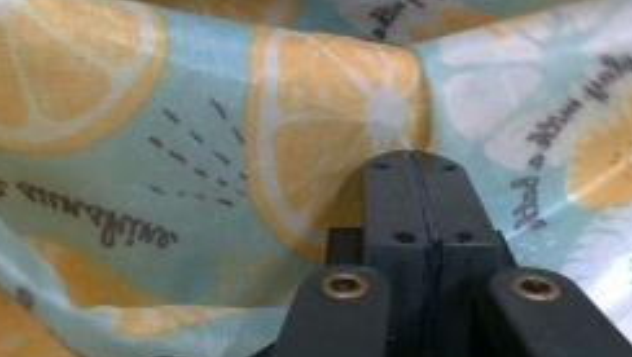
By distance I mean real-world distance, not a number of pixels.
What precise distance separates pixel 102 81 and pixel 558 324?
7.9cm

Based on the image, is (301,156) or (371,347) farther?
(301,156)

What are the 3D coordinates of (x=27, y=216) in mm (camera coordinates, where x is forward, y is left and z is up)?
(103, 50, -7)

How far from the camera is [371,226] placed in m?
0.08

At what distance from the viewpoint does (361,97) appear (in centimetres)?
11.2

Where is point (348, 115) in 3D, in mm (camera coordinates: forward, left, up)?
(112, -7, 12)

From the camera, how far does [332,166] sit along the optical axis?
0.12 m

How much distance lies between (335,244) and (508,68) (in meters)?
0.06

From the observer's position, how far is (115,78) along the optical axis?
0.318 ft

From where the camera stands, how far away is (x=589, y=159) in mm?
130

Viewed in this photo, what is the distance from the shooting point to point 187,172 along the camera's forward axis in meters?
0.10

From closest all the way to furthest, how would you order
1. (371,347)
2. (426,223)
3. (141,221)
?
(371,347), (426,223), (141,221)

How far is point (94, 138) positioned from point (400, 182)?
2.07 inches

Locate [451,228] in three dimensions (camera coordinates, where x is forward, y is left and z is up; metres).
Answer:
(0.083, -0.020, -0.008)

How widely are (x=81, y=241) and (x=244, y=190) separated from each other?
3.0 centimetres

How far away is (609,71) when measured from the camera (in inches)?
4.93

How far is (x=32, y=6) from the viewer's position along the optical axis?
0.09 meters

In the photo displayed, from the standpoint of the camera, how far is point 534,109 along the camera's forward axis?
0.12 meters

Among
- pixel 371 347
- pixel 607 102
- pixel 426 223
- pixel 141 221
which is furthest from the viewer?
pixel 607 102

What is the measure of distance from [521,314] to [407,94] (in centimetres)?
6.1

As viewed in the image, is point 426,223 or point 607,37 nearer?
point 426,223

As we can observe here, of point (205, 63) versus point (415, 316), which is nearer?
point (415, 316)
